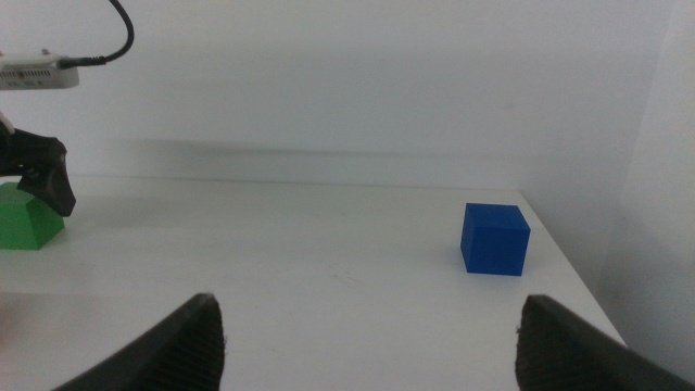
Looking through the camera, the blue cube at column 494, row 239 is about 465 mm away.
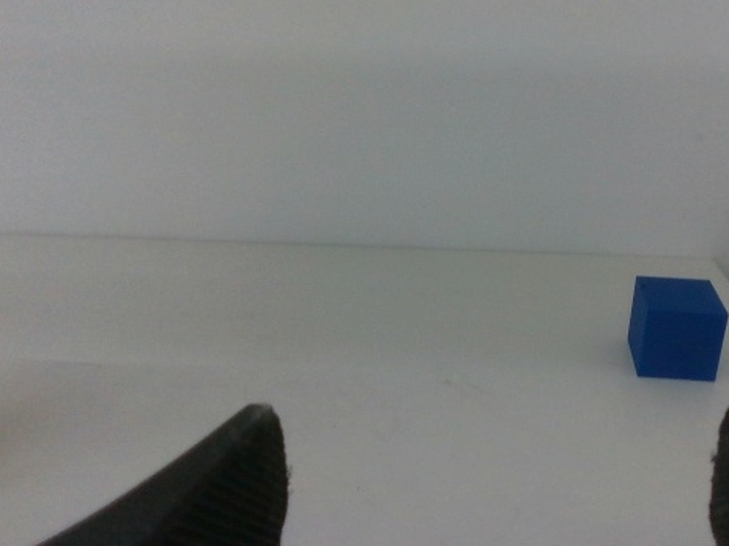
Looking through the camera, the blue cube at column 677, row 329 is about 467 mm away.
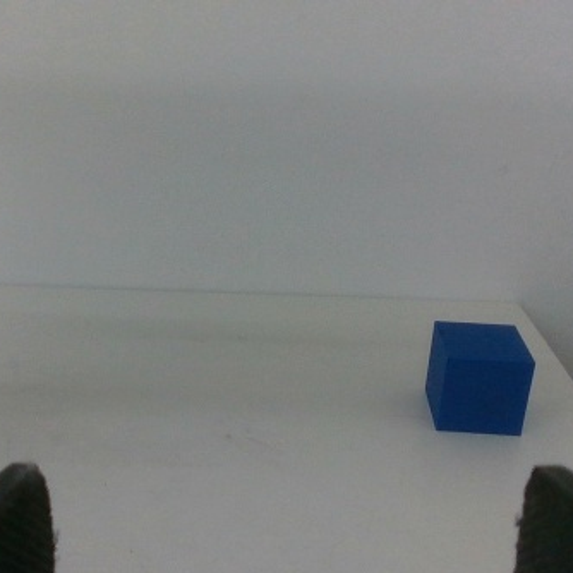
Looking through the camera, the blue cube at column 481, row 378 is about 468 mm away.
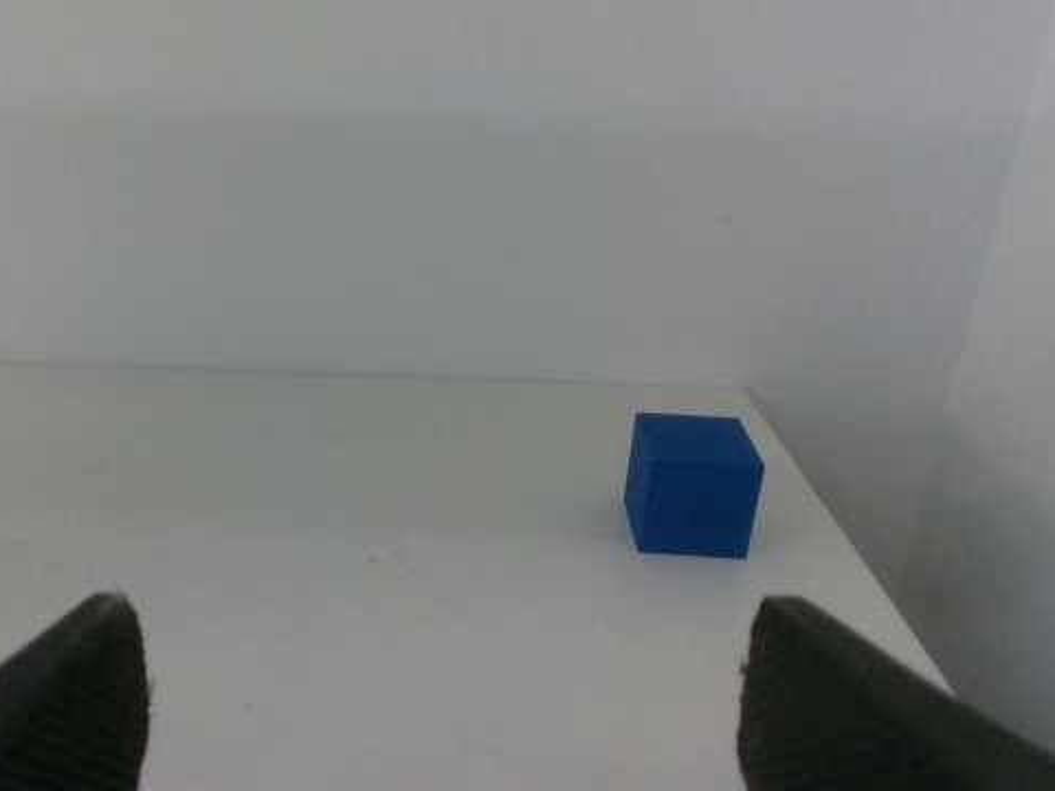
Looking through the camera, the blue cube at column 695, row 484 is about 467 mm away.
